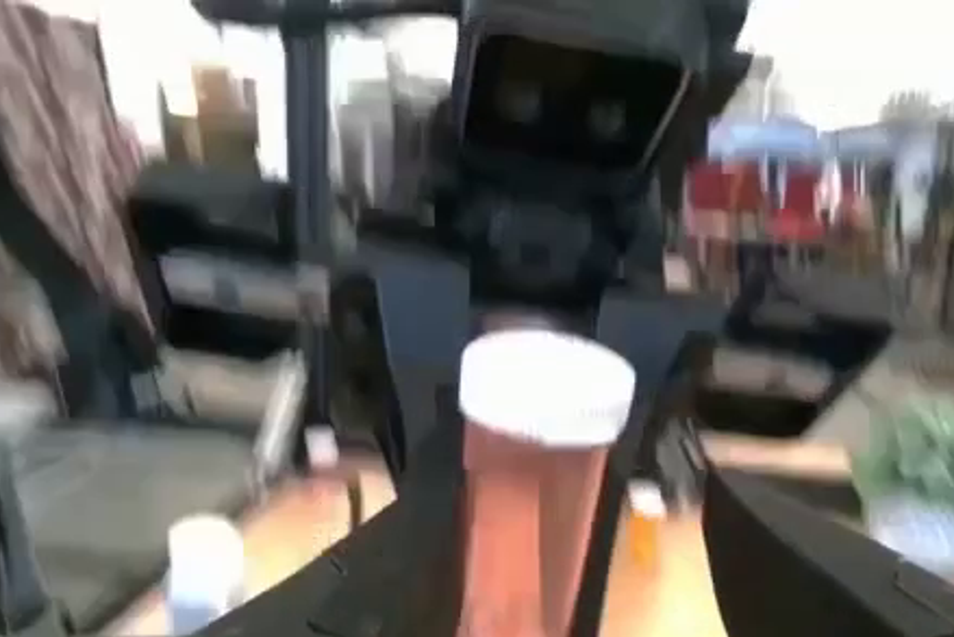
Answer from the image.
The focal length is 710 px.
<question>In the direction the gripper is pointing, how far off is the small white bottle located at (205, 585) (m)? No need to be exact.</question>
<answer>0.26 meters.</answer>
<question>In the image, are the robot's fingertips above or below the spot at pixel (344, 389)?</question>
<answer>Below.</answer>
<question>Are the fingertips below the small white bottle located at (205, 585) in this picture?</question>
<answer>No.</answer>
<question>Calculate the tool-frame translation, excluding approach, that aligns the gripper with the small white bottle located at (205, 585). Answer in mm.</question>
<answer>Left by 203 millimeters, down by 210 millimeters.</answer>
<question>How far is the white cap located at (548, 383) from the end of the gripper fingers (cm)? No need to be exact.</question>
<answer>2 centimeters.</answer>
